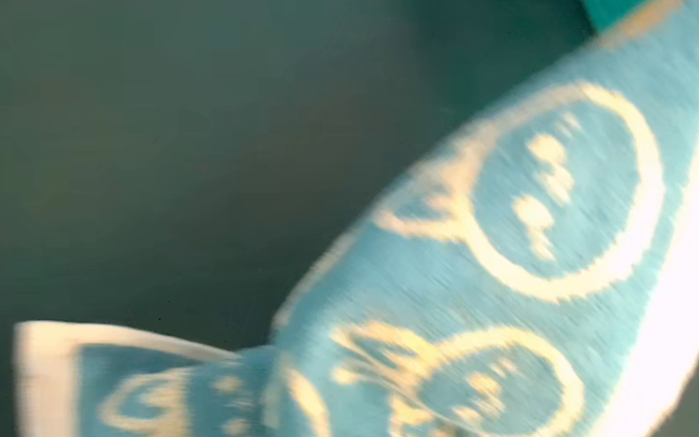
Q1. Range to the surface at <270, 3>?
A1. Approximately 28.2cm.

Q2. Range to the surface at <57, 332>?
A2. Approximately 20.3cm.

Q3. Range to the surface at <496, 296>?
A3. Approximately 12.6cm.

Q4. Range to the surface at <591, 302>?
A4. Approximately 12.0cm.

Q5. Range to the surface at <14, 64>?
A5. Approximately 23.6cm.

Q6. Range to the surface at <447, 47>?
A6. Approximately 30.8cm.

